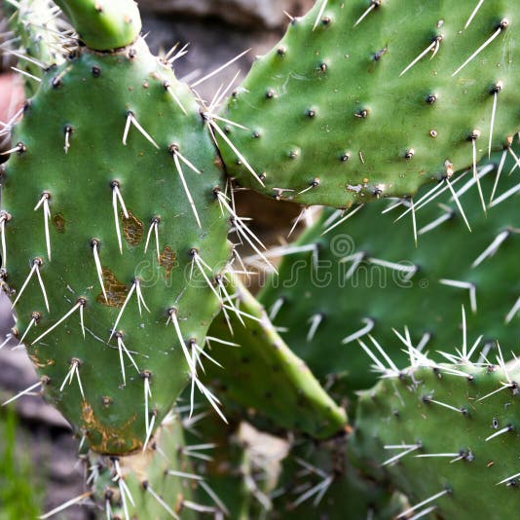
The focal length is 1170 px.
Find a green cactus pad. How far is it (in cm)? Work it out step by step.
Pixel: (115, 235)
Endpoints: (112, 56), (115, 451)
Span in pixels = √((115 - 112)² + (451 - 56)²) = 395 px
Physical span ≈ 24.0 cm
Distance from the camera = focal length · physical span / span in pixels = 1170 · 24.0 / 395 = 71.1 cm
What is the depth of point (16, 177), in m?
0.699
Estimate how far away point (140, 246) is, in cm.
71.5
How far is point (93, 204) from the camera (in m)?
0.704
